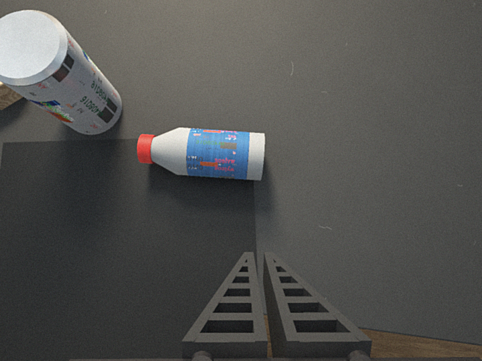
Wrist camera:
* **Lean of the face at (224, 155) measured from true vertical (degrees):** 73
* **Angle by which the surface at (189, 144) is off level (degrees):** 4
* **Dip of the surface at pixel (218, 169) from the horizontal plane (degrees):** 54
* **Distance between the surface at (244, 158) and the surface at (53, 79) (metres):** 0.172
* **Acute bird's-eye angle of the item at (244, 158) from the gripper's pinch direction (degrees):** 4
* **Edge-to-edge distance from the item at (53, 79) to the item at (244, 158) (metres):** 0.046
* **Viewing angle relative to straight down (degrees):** 10
